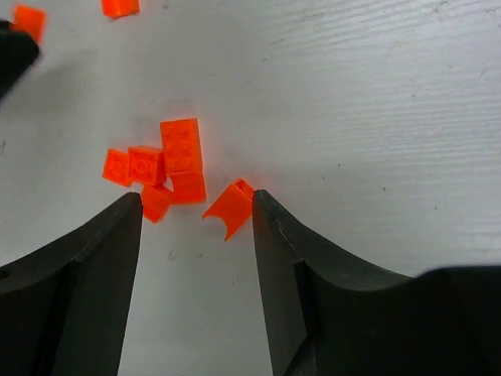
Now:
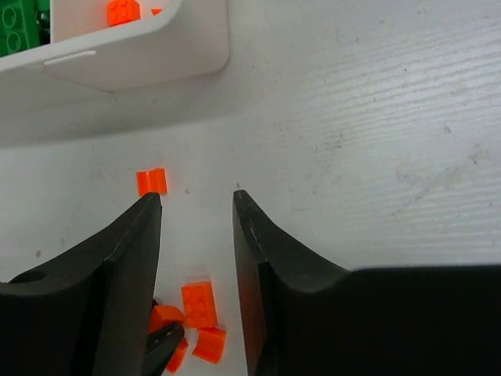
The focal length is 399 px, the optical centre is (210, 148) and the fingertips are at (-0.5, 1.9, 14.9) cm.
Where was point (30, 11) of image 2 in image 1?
out of view
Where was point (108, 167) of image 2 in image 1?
out of view
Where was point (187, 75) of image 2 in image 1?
out of view
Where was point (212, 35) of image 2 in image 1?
out of view
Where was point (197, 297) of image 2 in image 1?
[179, 133]
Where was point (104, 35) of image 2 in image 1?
out of view
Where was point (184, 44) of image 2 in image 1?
out of view
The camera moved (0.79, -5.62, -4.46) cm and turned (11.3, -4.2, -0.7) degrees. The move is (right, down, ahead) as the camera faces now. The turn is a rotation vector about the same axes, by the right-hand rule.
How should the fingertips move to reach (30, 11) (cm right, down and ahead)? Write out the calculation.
In image 1: out of view, so can't triangulate
Depth ≈ 24.8 cm
Right of the camera = (x - centre x) · depth / focal length = (30 - 210) · 24.8 / 399 = -11.2 cm
Down from the camera = (y - centre y) · depth / focal length = (11 - 148) · 24.8 / 399 = -8.5 cm
From the fingertips = (right, down, depth) - fingertips = (-11.2, -8.5, 24.8) - (-0.5, 1.9, 14.9) = (-10.7, -10.4, 9.9) cm
If I closed now, would that point be between the fingertips? no
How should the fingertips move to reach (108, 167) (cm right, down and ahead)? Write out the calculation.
In image 1: out of view, so can't triangulate
Depth ≈ 27.0 cm
Right of the camera = (x - centre x) · depth / focal length = (108 - 210) · 27.0 / 399 = -6.9 cm
Down from the camera = (y - centre y) · depth / focal length = (167 - 148) · 27.0 / 399 = 1.3 cm
From the fingertips = (right, down, depth) - fingertips = (-6.9, 1.3, 27.0) - (-0.5, 1.9, 14.9) = (-6.4, -0.6, 12.1) cm
If I closed now, would that point be between the fingertips? no
